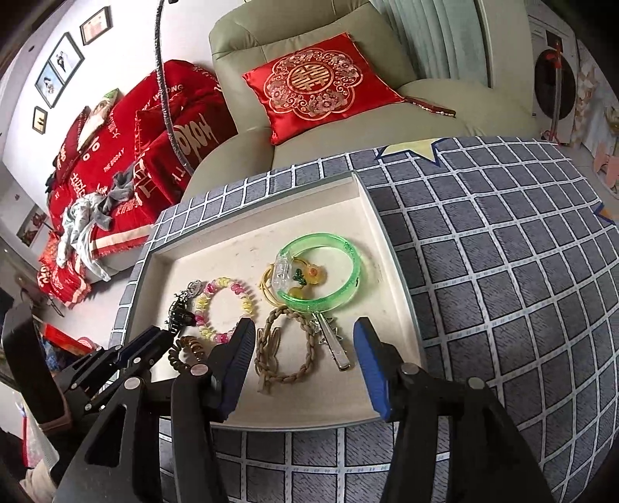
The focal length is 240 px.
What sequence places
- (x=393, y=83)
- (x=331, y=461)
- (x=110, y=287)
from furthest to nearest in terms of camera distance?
1. (x=110, y=287)
2. (x=393, y=83)
3. (x=331, y=461)

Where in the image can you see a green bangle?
(348, 286)

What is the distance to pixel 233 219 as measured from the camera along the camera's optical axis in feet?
0.842

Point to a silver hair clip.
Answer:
(337, 348)

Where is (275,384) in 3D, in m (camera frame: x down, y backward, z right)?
(0.093, -0.166, -0.021)

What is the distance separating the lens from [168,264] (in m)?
0.303

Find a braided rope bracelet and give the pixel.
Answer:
(306,364)

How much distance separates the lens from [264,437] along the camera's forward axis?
0.146 m

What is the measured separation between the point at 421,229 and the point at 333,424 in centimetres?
17.5

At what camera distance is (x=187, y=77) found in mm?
897

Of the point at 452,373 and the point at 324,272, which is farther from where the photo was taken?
the point at 324,272

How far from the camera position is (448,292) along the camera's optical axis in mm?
159

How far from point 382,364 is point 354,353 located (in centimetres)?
8.6

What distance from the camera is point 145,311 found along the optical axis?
0.824ft

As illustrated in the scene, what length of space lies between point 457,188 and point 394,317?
0.525 feet

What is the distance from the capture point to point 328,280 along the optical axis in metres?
0.201

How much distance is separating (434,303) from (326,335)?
8.6 cm

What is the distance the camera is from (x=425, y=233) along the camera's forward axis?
19.4cm

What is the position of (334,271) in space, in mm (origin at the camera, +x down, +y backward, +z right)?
(6, -204, 27)

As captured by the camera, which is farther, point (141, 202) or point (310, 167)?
point (141, 202)
